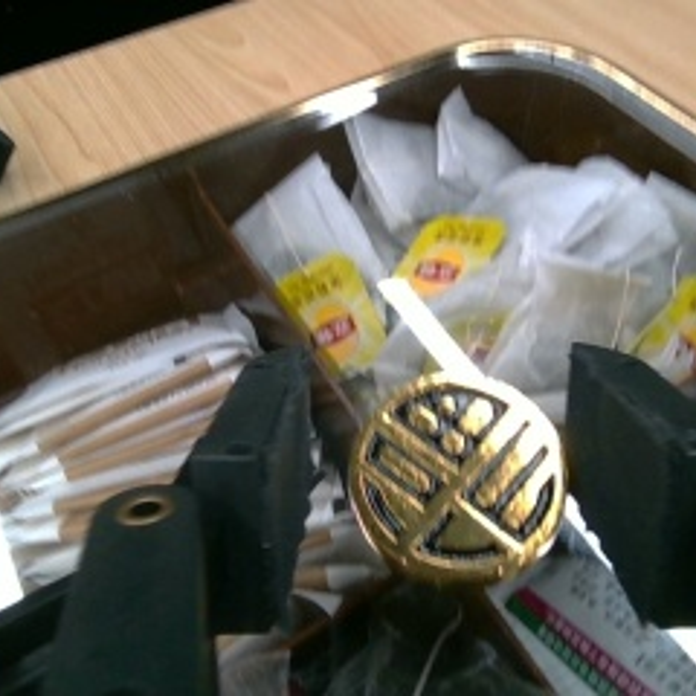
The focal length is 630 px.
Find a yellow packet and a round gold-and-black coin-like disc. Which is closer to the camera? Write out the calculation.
Yellow packet: at (456, 245), depth ≈ 17.2 cm
Round gold-and-black coin-like disc: at (456, 479), depth ≈ 8.2 cm
Depths: 8.2 < 17.2
Closer: round gold-and-black coin-like disc
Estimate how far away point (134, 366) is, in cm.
16.0
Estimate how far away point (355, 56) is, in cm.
31.4
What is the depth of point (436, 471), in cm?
8.2
